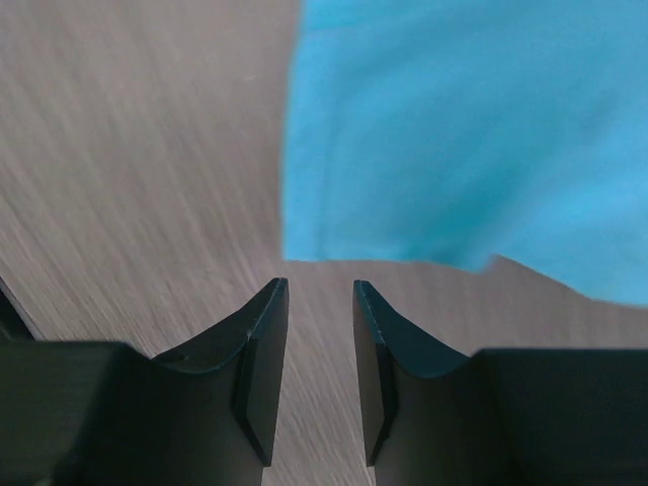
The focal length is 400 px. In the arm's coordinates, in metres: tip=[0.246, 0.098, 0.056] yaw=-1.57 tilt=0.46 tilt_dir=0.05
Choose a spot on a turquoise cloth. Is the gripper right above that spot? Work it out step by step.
Turquoise cloth: at (462, 132)
Where the gripper would land: (322, 241)
Error right in the image ~ 0.059 m
Error up in the image ~ 0.052 m
Image right, in the arm's axes = (cos(yaw), sin(yaw)) = (cos(-1.57), sin(-1.57)) = (0.001, -1.000)
Image up, in the arm's axes = (-sin(yaw), cos(yaw)) = (1.000, 0.001)
Move = error right * image right + error up * image up = 0.059 * (0.001, -1.000) + 0.052 * (1.000, 0.001) = (0.052, -0.059) m
Target = tip + move = (0.246, 0.098) + (0.052, -0.059) = (0.298, 0.039) m
Distance to move = sqrt(0.052**2 + (-0.059)**2) = 0.079 m
Lined up (within 0.02 m)? 0.079 >= 0.02, so no
